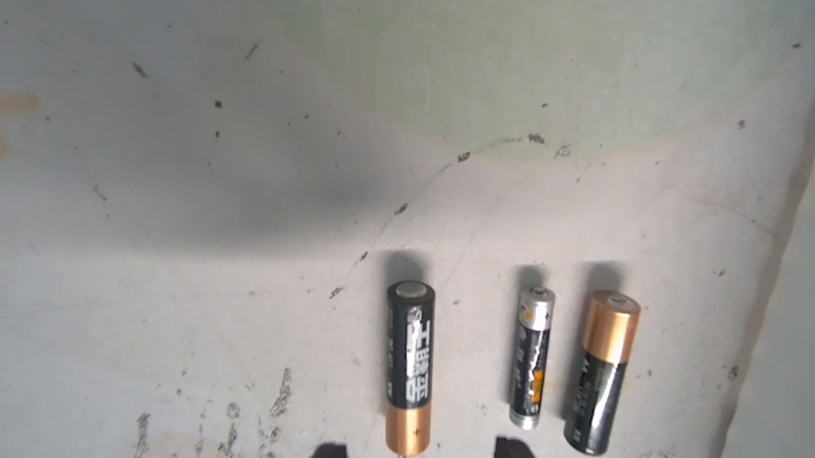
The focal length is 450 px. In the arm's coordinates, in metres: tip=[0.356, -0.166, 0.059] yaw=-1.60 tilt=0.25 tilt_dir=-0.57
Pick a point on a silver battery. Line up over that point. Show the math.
Silver battery: pixel (536, 298)
Where the gripper would land: (406, 348)
Gap right in the image ~ 0.040 m
Gap up in the image ~ 0.009 m
Image right, in the arm's axes = (cos(yaw), sin(yaw)) = (cos(-1.60), sin(-1.60)) = (-0.029, -1.000)
Image up, in the arm's axes = (-sin(yaw), cos(yaw)) = (1.000, -0.029)
Move = gap right * image right + gap up * image up = 0.040 * (-0.029, -1.000) + 0.009 * (1.000, -0.029) = (0.008, -0.040) m
New position = tip + move = (0.356, -0.166) + (0.008, -0.040) = (0.364, -0.206) m
Length of the move = sqrt(0.008**2 + (-0.040)**2) = 0.041 m
Lined up already (within 0.02 m)? 0.041 >= 0.02, so no
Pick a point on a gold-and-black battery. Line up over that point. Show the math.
Gold-and-black battery: pixel (612, 312)
Where the gripper would land: (406, 348)
Gap right in the image ~ 0.062 m
Gap up in the image ~ 0.006 m
Image right, in the arm's axes = (cos(yaw), sin(yaw)) = (cos(-1.60), sin(-1.60)) = (-0.029, -1.000)
Image up, in the arm's axes = (-sin(yaw), cos(yaw)) = (1.000, -0.029)
Move = gap right * image right + gap up * image up = 0.062 * (-0.029, -1.000) + 0.006 * (1.000, -0.029) = (0.004, -0.062) m
New position = tip + move = (0.356, -0.166) + (0.004, -0.062) = (0.360, -0.228) m
Length of the move = sqrt(0.004**2 + (-0.062)**2) = 0.062 m
Lined up already (within 0.02 m)? 0.062 >= 0.02, so no
